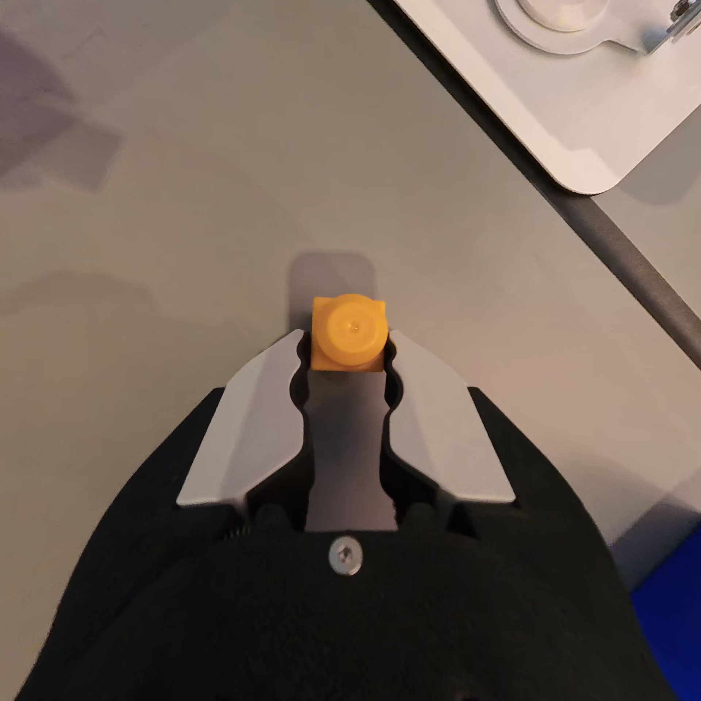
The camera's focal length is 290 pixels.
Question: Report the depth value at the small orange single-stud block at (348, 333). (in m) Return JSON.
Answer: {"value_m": 0.105}

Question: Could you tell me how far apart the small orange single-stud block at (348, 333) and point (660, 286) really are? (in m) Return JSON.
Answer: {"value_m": 0.210}

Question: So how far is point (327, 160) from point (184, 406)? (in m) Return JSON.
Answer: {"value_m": 0.157}

